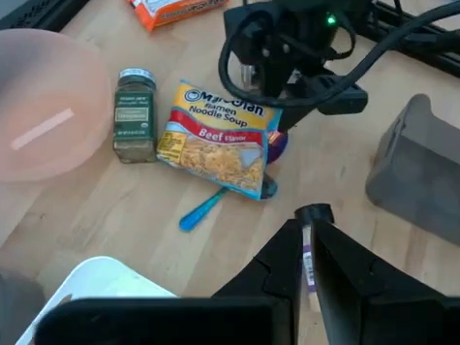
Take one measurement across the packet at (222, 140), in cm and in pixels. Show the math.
Actual size ≈ 11.8 cm
Endpoints: (167, 124), (266, 154)
Apparent size = √((266 - 167)² + (154 - 124)²) = 103 px
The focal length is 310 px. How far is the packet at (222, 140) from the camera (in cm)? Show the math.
Distance = focal length · actual size / apparent size = 310 · 11.8 / 103 = 35.5 cm
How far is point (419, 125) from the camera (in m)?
0.434
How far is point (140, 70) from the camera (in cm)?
37.4
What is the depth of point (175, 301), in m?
0.035
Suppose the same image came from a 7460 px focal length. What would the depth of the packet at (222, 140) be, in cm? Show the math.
Distance = focal length · actual size / apparent size = 7460 · 11.8 / 103 = 854.6 cm
